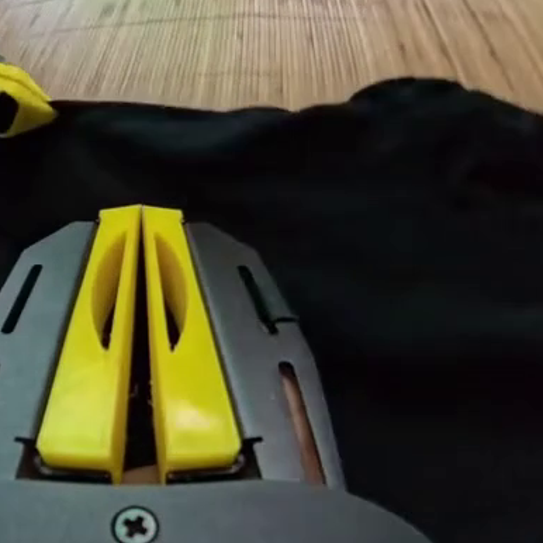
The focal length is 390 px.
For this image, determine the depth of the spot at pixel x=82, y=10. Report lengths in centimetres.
Its depth is about 31.3 cm.
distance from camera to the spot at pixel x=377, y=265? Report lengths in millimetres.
211 mm or so.
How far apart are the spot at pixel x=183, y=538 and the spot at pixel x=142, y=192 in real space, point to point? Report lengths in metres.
Roughly 0.203 m in a straight line.
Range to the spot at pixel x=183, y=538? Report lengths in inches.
1.8 in from the camera.
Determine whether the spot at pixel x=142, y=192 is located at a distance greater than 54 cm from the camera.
no
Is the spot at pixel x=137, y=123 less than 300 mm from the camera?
yes
